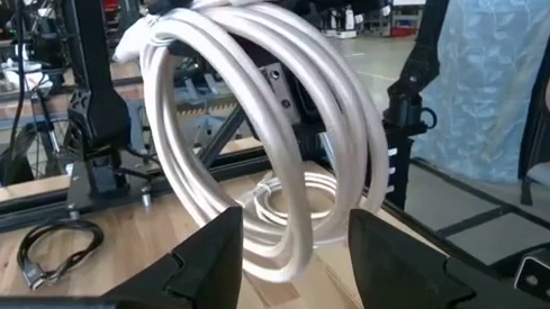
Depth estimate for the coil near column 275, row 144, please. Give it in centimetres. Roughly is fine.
Approx. 13 centimetres.
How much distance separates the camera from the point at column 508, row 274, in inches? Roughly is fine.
Approx. 16 inches.
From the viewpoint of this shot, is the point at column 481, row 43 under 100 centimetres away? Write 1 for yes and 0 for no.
0
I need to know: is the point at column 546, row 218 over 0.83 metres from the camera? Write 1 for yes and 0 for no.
1
